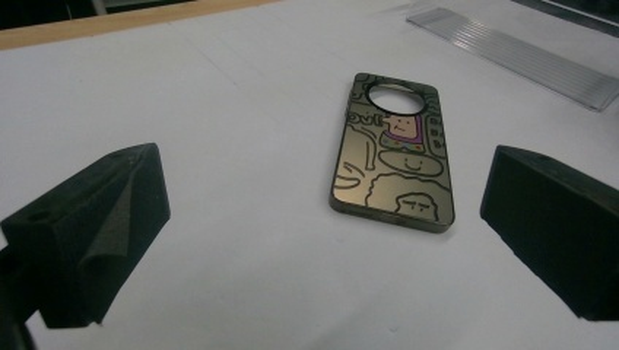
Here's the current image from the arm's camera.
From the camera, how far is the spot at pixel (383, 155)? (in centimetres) 22.8cm
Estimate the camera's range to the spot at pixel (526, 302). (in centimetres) 17.4cm
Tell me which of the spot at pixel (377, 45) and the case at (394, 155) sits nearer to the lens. The case at (394, 155)
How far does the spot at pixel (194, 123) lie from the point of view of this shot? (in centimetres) 25.1cm
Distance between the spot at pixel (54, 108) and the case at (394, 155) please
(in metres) 0.265m
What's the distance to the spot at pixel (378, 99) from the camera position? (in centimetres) 29.8cm
